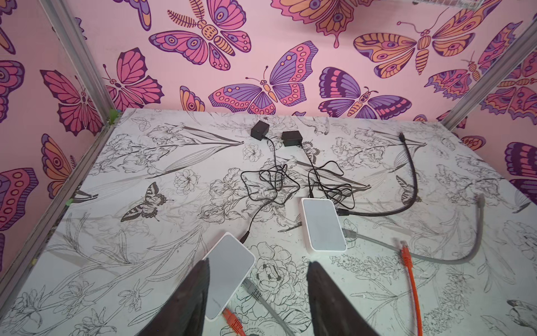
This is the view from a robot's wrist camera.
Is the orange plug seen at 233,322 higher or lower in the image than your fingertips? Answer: In the image, the orange plug seen at 233,322 appears lower than the fingertips.
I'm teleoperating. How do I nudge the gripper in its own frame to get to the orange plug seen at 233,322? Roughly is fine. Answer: Measured from the fingertips in gripper coordinates, the orange plug seen at 233,322 lies 3 cm left, 21 cm down and 8 cm forward.
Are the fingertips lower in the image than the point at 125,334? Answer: No.
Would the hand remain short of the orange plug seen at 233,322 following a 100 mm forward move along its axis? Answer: no
